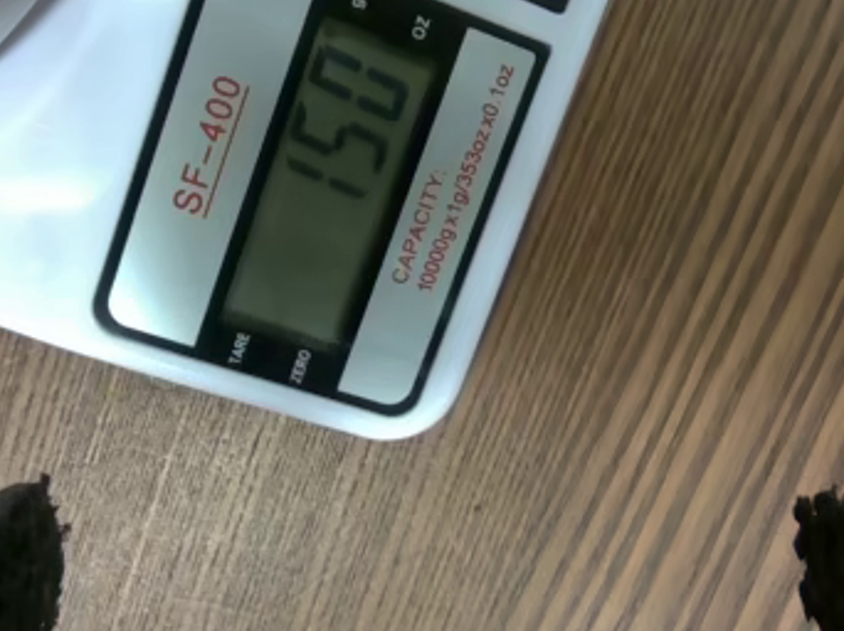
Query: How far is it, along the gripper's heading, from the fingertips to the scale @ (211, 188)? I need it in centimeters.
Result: 4.8 cm
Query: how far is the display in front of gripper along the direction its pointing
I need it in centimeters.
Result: 5.0 cm
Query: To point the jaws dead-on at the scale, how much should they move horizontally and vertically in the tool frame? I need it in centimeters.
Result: 3.7 cm to the left / 2.5 cm up
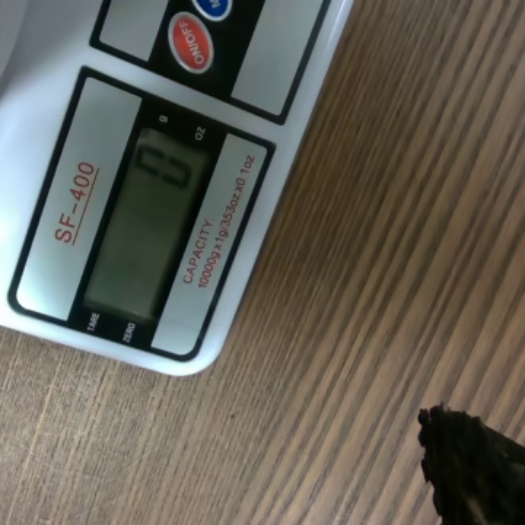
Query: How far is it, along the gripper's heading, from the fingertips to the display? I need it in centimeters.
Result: 5.1 cm
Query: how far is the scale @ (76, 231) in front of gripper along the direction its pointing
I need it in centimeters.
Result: 4.8 cm
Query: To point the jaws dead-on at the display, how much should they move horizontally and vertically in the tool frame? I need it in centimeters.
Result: 1.9 cm to the left / 2.1 cm up
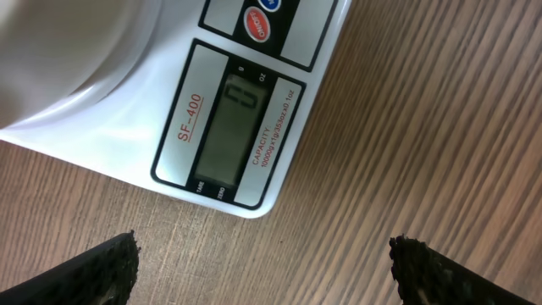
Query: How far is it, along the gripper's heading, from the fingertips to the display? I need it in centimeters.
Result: 5.0 cm
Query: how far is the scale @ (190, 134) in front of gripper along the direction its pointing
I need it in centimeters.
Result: 4.8 cm
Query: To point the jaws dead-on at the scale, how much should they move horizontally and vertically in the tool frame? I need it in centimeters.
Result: 3.7 cm to the left / 2.4 cm up
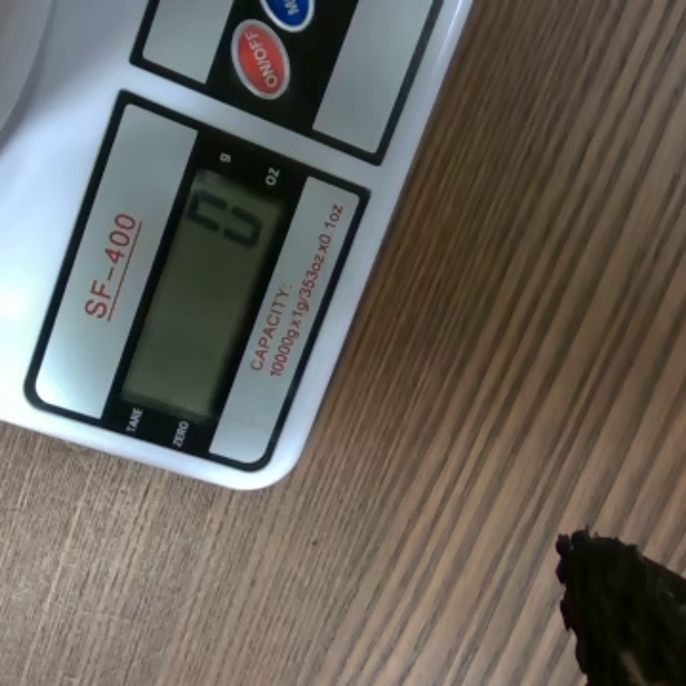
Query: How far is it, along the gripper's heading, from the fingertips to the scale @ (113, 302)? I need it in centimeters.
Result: 5.0 cm
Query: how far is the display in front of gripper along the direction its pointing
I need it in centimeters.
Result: 5.1 cm
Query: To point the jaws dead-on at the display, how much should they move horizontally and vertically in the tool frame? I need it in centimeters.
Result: 1.9 cm to the left / 1.9 cm up
